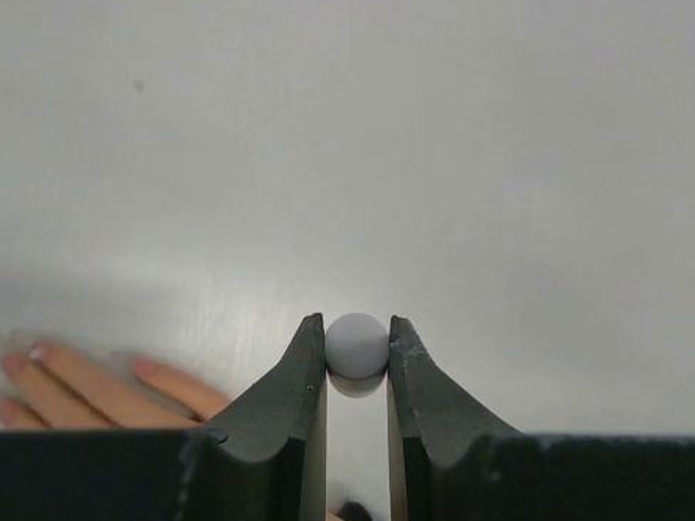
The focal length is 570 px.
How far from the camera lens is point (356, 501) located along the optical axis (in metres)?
0.380

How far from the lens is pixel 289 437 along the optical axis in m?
0.075

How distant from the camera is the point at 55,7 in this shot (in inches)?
12.78

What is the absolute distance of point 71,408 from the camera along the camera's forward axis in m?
0.298

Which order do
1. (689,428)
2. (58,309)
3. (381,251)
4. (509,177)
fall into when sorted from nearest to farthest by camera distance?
1. (58,309)
2. (381,251)
3. (509,177)
4. (689,428)

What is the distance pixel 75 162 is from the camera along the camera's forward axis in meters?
0.323

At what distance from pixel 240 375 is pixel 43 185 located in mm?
157

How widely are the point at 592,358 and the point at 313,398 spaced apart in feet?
1.461

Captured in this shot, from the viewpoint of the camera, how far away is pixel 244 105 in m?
0.367

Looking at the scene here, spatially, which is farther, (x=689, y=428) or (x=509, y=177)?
(x=689, y=428)

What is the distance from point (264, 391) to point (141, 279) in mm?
261

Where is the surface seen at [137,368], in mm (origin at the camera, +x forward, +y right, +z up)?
(320, -118, -61)

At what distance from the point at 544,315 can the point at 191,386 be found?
28.6 cm

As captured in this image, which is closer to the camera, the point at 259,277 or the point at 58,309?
the point at 58,309

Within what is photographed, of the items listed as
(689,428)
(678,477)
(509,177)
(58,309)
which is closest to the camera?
(678,477)

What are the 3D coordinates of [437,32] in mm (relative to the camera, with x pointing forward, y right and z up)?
(433, 69, 176)

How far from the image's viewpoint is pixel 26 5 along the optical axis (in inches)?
12.54

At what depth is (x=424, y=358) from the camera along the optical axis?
0.112 meters

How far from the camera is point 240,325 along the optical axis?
1.168 feet

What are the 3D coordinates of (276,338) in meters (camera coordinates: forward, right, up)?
(0.365, -0.046, -0.050)

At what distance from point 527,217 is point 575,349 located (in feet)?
0.394

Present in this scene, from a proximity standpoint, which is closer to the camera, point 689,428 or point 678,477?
point 678,477

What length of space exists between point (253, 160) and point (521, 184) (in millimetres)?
223
